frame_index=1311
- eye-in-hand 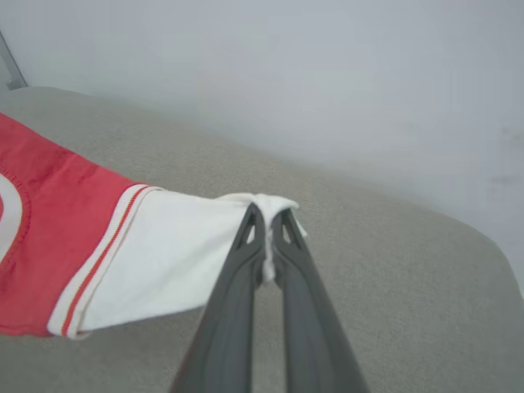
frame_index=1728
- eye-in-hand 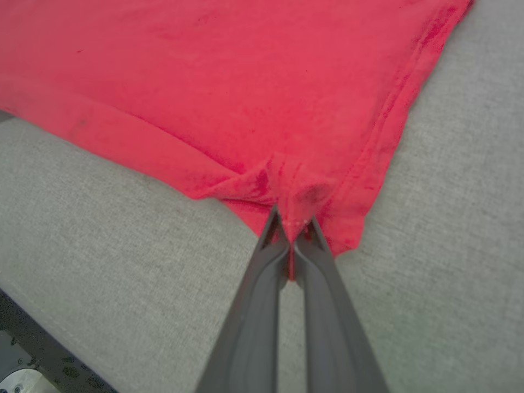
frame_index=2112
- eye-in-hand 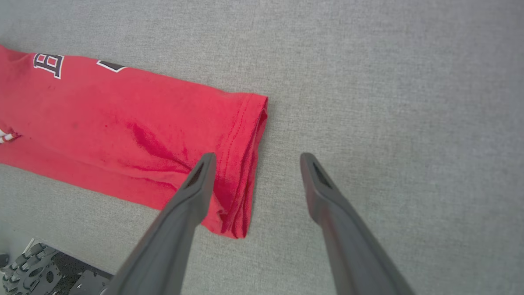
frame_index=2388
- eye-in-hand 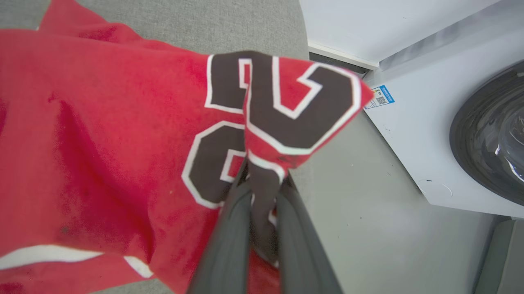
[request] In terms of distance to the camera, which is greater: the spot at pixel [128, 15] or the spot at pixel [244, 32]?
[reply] the spot at pixel [244, 32]
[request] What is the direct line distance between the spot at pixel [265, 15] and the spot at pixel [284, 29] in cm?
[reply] 3 cm
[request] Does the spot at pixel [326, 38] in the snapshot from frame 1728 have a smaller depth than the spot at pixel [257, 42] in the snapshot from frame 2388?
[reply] yes
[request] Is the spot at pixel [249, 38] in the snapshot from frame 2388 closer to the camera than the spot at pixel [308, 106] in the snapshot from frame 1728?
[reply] no
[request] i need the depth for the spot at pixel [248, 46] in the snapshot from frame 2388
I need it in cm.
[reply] 20 cm
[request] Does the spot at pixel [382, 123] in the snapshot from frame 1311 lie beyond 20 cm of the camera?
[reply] yes
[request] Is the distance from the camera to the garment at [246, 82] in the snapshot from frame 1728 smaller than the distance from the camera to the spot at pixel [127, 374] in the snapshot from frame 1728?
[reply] no
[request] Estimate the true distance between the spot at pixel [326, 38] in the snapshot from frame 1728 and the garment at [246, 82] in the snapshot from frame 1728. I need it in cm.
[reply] 6 cm
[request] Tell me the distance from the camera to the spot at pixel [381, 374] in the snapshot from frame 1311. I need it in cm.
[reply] 26 cm
